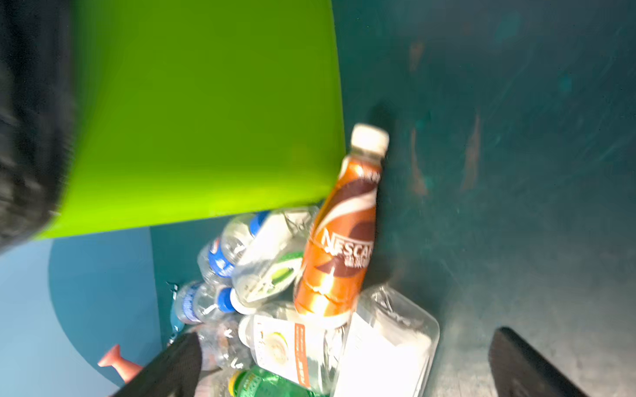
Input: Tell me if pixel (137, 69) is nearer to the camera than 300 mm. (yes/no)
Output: Yes.
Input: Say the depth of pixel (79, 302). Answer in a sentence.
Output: Its depth is about 732 mm.
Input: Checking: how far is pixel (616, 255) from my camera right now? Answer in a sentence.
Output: I'd say 155 mm.
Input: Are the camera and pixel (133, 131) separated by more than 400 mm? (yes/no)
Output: No.
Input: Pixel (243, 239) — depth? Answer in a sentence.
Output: It's about 361 mm away.
